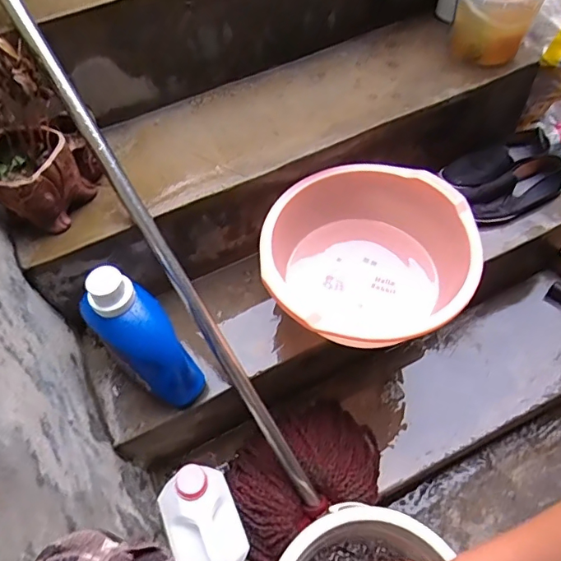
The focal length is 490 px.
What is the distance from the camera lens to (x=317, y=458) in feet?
2.824

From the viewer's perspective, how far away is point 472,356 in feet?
3.507

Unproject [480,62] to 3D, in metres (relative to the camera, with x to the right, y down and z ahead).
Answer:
(0.393, -0.428, 0.957)

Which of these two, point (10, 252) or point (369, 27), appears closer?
point (10, 252)

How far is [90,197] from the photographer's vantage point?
80.1cm

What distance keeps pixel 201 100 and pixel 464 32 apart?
0.515m

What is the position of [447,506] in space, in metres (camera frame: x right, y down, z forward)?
(0.356, 0.483, 1.044)

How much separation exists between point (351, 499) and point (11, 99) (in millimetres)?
828

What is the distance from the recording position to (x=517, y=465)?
1088 millimetres

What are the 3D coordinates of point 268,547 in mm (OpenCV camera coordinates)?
(-21, 460, 841)

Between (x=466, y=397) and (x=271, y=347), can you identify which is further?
(x=466, y=397)

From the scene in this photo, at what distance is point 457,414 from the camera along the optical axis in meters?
1.006

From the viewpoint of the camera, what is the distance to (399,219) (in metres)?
0.932

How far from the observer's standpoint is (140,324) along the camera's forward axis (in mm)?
681

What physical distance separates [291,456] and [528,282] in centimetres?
72.0

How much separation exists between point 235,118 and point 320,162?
0.592ft

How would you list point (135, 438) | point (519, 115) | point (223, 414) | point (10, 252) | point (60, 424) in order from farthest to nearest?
1. point (519, 115)
2. point (223, 414)
3. point (135, 438)
4. point (10, 252)
5. point (60, 424)

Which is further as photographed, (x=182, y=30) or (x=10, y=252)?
(x=182, y=30)

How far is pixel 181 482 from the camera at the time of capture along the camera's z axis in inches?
28.52

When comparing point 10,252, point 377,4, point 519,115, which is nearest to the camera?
point 10,252

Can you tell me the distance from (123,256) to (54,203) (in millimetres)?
141

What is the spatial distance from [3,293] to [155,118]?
0.445 m

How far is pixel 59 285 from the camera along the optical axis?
80.0 centimetres
